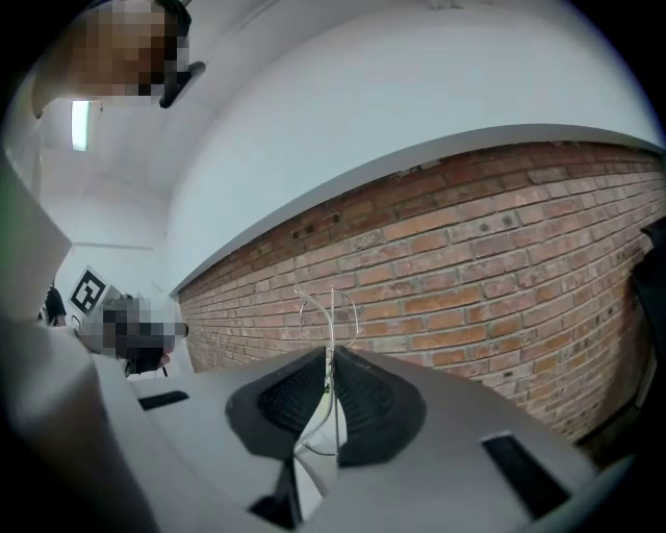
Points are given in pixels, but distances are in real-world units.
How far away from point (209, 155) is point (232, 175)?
0.62 meters

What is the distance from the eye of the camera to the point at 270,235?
0.71 metres

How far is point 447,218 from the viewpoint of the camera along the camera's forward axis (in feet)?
1.27

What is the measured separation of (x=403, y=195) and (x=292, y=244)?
17.89 inches

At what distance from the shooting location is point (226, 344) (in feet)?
3.00

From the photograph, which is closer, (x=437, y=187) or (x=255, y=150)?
(x=437, y=187)

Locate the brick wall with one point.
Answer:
[501, 240]

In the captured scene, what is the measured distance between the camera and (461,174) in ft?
1.18

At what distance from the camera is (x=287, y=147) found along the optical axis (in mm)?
492

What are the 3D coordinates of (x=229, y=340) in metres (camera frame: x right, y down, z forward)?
(-0.707, 0.499, 0.892)

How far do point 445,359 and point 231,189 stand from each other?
1104 millimetres

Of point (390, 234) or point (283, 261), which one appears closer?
point (390, 234)

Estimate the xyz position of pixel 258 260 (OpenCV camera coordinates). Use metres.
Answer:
(-0.377, -0.032, 0.742)

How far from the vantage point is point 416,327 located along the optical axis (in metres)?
0.42

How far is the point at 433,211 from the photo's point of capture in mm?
408

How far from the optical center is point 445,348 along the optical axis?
37.4 cm

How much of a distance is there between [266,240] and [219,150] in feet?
2.76

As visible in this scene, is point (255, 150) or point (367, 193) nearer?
point (367, 193)
